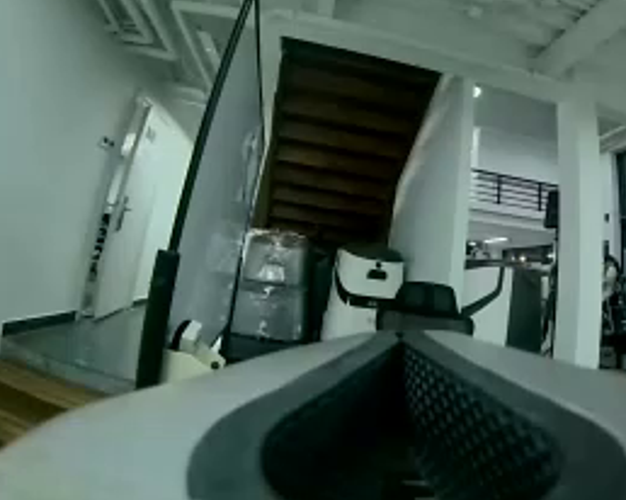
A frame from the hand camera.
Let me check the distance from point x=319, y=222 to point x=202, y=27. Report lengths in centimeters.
~216.8 cm
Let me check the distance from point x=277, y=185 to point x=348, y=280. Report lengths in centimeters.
~129.4 cm
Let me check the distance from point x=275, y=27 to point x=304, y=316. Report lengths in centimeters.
~216.2 cm
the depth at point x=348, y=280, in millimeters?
~2904 mm
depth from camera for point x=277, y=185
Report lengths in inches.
~143.3 in
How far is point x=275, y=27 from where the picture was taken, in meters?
~2.133 m
